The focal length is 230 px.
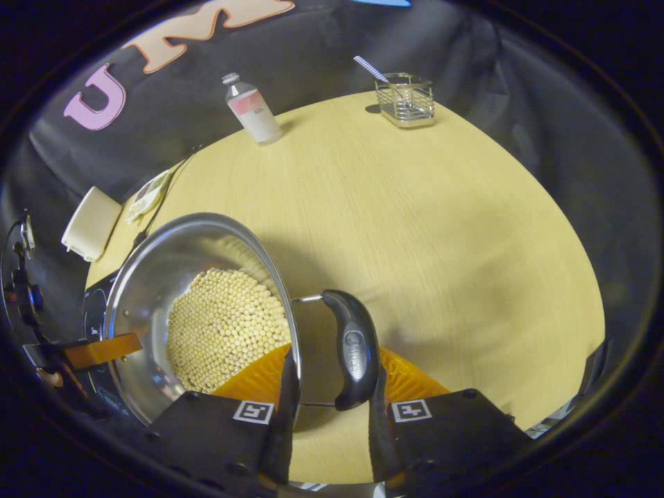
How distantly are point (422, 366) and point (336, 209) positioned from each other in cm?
20.9

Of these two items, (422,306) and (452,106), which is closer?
(422,306)

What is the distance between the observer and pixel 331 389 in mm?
151

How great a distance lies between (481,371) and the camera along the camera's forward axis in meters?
0.130

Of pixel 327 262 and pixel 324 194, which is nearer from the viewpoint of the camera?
pixel 327 262

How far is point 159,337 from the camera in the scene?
0.199m

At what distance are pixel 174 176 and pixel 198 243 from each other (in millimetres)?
483

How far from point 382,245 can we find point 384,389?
161 millimetres

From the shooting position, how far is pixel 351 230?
0.237 m

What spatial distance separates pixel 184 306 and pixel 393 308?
0.239m

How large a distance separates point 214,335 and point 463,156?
408 millimetres

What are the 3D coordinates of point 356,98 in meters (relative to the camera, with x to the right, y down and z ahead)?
(0.064, -0.437, 0.444)

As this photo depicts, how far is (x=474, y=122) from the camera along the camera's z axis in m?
0.485

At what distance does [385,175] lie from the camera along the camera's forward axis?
0.883 ft

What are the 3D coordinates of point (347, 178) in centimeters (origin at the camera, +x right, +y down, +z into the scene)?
(2.1, -10.8, 28.3)

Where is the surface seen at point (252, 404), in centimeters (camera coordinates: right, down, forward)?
(-3.0, 6.7, 6.1)

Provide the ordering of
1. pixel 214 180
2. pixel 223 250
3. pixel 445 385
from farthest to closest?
pixel 214 180, pixel 223 250, pixel 445 385

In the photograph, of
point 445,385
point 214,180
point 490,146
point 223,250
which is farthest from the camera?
point 214,180

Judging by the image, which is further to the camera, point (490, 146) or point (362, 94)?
point (362, 94)

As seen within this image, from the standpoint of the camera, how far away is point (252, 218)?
292 millimetres

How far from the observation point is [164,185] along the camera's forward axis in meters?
0.465

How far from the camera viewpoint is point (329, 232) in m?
0.244

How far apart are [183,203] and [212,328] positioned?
32.9 centimetres
